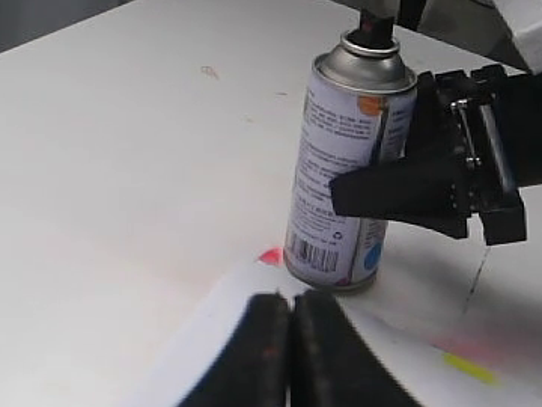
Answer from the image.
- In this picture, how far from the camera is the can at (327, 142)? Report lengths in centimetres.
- 39.3 cm
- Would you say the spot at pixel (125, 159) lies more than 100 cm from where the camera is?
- no
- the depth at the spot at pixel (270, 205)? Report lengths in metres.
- 0.516 m
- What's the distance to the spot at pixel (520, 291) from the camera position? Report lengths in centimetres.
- 49.1 cm
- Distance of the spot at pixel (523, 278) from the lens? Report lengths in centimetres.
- 50.4 cm
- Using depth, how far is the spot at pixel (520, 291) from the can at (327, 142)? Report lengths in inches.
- 7.4 in
